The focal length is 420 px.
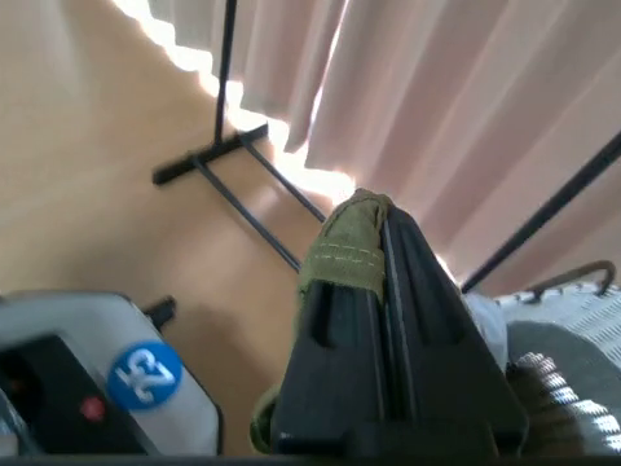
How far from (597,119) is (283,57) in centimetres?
65.5

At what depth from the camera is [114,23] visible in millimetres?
1308

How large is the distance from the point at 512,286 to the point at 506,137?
388mm

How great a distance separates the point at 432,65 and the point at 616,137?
36.9 cm

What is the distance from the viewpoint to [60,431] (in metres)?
0.54

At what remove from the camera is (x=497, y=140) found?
0.76 metres

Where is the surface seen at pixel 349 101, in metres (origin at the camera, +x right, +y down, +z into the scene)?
(0.089, -0.292, 0.934)

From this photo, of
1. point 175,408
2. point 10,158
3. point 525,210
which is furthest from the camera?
point 10,158

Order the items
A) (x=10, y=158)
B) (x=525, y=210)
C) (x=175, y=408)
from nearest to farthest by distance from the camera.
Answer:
1. (x=175, y=408)
2. (x=525, y=210)
3. (x=10, y=158)

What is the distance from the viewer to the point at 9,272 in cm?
88.4

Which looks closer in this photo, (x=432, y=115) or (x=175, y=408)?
(x=175, y=408)

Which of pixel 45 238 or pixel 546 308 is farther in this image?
pixel 45 238

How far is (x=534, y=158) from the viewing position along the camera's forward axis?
29.04 inches

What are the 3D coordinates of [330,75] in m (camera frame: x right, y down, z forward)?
(0.044, -0.336, 0.899)

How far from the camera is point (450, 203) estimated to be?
0.91 metres

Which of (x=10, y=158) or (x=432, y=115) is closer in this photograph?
(x=432, y=115)

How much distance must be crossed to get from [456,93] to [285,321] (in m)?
0.57

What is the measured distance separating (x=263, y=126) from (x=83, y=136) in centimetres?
44.1

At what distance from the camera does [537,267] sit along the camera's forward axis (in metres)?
0.88

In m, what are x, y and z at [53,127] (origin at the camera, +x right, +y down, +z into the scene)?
(-0.629, -0.259, 1.070)

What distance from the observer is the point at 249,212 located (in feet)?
3.34

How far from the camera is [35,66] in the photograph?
1170 mm

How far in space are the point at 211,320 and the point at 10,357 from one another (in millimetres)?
351
